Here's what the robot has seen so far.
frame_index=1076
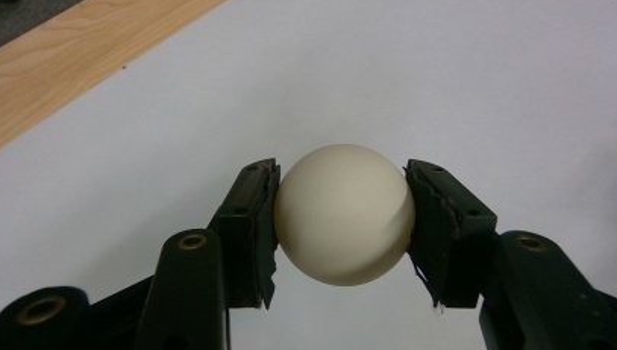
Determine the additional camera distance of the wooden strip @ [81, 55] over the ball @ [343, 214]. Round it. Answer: It's 0.21 m deeper.
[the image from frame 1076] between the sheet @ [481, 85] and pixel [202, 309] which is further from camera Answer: Probably the sheet @ [481, 85].
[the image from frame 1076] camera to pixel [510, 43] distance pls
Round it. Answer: 0.30 m.
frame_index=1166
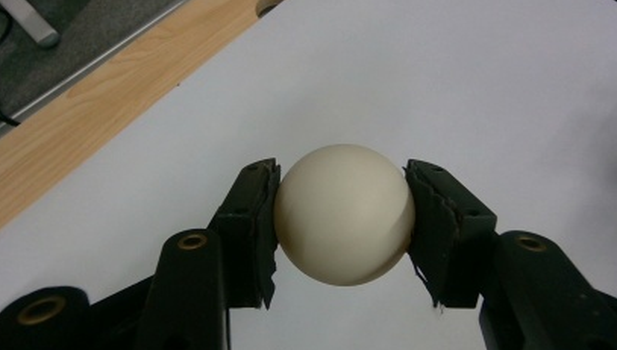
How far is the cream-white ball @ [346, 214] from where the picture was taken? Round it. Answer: Approximately 0.08 m.
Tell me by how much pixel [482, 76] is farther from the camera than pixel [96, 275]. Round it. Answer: 0.07 m, approximately.
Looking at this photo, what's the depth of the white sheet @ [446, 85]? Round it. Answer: Looks like 0.33 m.
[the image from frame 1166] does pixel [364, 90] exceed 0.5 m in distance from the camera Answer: Nope
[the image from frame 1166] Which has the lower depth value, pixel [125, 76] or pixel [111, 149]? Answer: The closer one is pixel [111, 149].
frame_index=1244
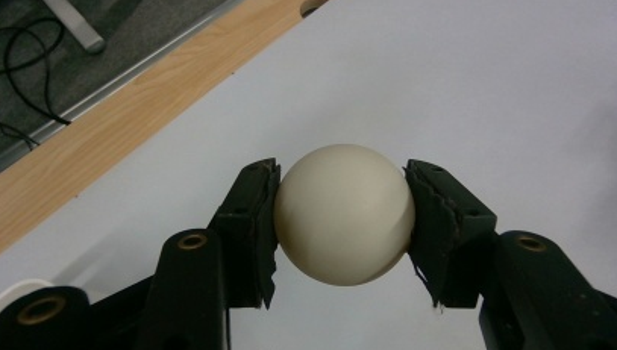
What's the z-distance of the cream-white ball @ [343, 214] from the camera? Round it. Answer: 0.08 m.
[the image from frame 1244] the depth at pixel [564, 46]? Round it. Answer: The camera is 0.37 m from pixel [564, 46].
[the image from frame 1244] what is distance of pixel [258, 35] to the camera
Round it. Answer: It's 0.42 m away.
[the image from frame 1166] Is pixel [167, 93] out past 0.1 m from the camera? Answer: Yep
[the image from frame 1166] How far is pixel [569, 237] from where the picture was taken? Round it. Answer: It's roughly 0.28 m from the lens.
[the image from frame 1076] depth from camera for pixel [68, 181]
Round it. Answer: That's 0.23 m.
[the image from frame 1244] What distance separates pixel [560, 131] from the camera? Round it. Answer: It's 0.33 m away.
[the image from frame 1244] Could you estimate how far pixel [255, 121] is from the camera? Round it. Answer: Roughly 0.34 m from the viewpoint.
